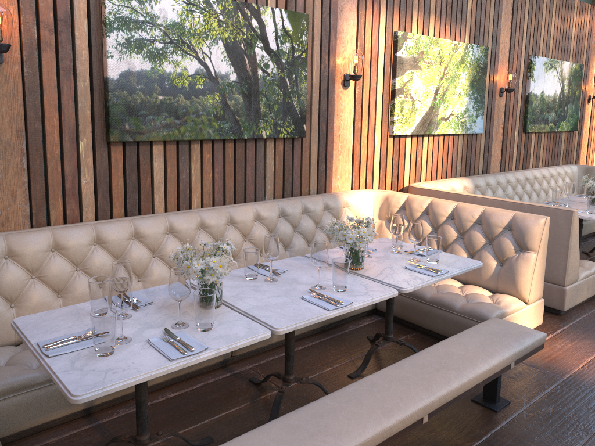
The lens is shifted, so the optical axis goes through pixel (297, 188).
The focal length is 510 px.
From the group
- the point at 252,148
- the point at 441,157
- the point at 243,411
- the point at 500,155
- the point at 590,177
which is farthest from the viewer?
the point at 590,177

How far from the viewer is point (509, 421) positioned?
104 inches

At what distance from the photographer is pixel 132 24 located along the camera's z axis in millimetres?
3233

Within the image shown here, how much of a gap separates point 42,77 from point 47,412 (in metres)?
1.83

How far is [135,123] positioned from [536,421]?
113 inches

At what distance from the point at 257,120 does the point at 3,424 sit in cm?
249

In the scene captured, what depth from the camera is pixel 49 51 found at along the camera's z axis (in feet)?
9.84

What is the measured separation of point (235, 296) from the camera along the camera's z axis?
2.48 metres

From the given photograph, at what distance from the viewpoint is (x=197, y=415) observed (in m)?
2.65

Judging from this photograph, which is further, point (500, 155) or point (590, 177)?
point (590, 177)

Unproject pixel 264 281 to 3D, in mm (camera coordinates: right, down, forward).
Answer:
(-176, 490, 2708)

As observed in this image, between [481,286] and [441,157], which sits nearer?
[481,286]

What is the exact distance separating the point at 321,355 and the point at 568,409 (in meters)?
1.43

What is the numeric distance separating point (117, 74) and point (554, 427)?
10.4 feet

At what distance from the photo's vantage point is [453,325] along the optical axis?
346cm

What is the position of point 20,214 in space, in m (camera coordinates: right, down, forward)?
(-1.63, 0.15, 3.02)

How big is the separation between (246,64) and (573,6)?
5823 millimetres

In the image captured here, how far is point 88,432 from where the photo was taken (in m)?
2.49

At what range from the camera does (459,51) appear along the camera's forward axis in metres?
5.58

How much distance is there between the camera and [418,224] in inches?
121

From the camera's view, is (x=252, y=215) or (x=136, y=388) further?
(x=252, y=215)

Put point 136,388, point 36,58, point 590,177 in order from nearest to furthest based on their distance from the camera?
point 136,388, point 36,58, point 590,177

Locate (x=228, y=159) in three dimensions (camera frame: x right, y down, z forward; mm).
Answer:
(-526, -219, 3893)
